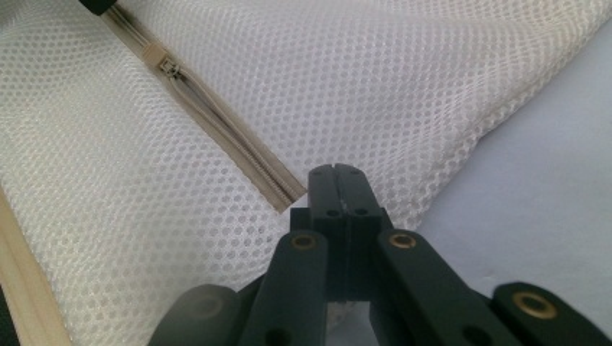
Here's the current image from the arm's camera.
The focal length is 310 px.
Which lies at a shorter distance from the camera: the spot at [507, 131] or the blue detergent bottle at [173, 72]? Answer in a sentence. This image doesn't seem to have a blue detergent bottle in it.
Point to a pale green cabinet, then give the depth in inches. The camera can't see the pale green cabinet from here.
